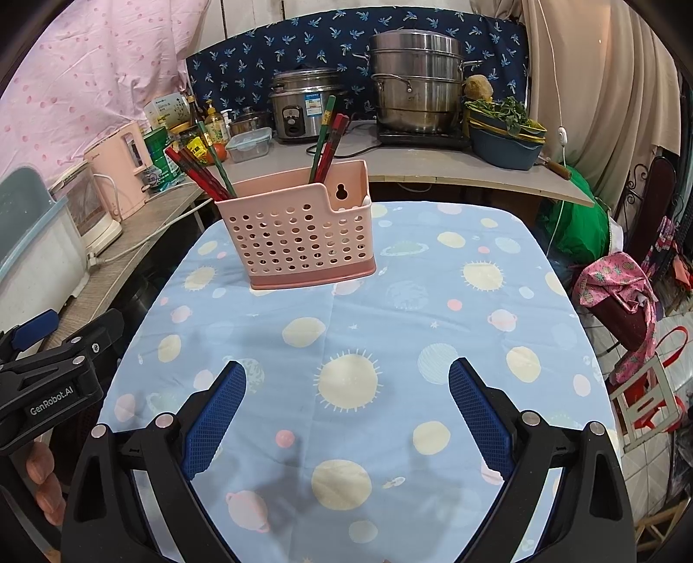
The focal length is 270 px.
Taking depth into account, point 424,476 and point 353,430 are 8.1 centimetres apart.
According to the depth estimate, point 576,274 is 71.3 centimetres from the camera.
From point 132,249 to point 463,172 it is 73.9 centimetres.
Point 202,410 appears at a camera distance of 7.0 centimetres.
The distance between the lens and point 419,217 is 46.6 centimetres.
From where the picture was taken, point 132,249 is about 38.7 centimetres away.
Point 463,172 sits 55.6 centimetres from the camera.
